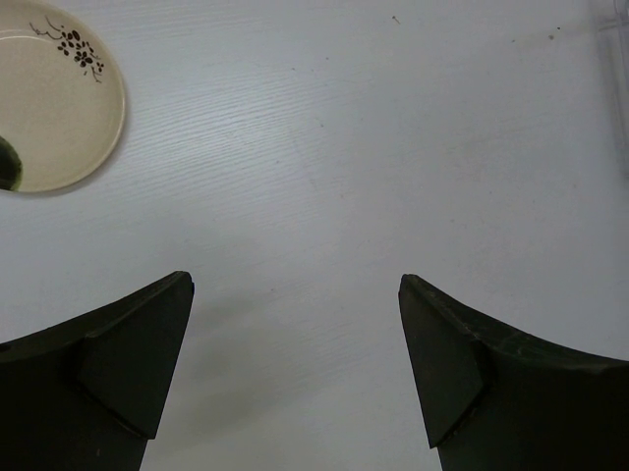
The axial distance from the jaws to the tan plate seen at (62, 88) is 0.22 meters.
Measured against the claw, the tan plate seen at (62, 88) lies left.
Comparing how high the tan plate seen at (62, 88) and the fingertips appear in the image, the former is higher.
